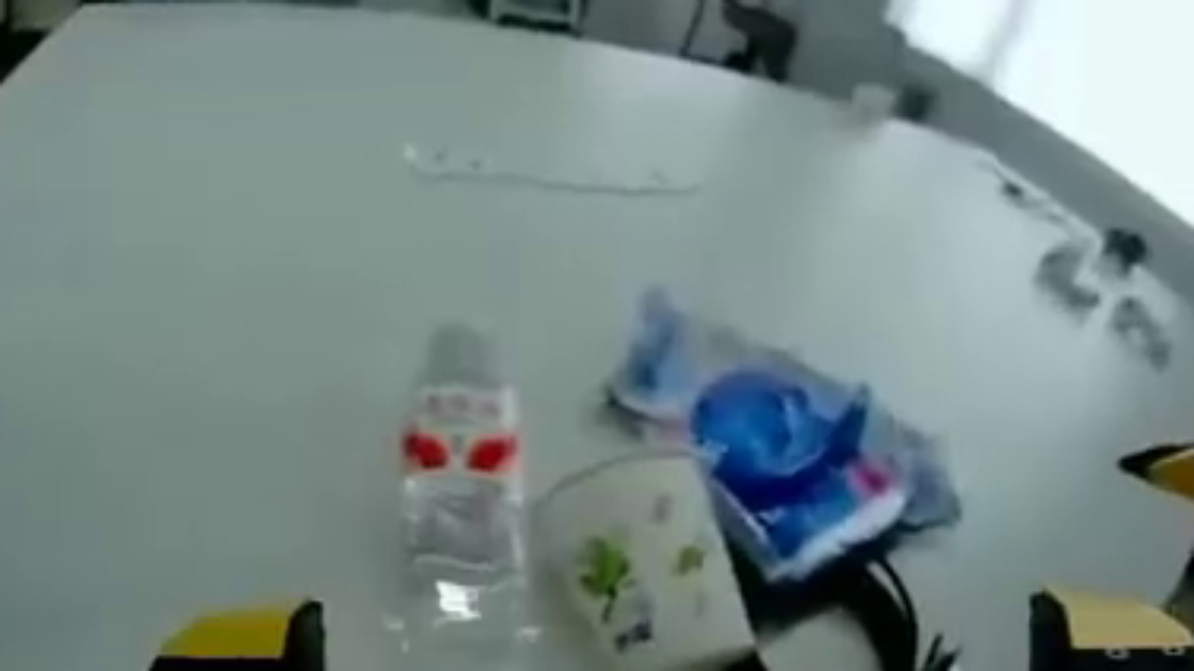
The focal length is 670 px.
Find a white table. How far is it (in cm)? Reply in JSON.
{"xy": [147, 270], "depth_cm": 31.7}
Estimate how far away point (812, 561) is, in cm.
28.0
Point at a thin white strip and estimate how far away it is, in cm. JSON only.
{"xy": [543, 172], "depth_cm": 60.1}
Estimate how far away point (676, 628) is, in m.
0.211
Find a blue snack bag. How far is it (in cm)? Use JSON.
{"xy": [793, 451], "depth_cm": 32.3}
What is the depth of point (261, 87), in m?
0.569
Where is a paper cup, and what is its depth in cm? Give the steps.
Pixel: (644, 564)
Edge pixels: (561, 596), (728, 544)
Size in the image = √((728 - 561)² + (596 - 544)²) = 175 px
True size ≈ 6.4 cm
Distance from the camera = focal length × true size / size in the image = 670 × 6.4 / 175 = 24.5 cm
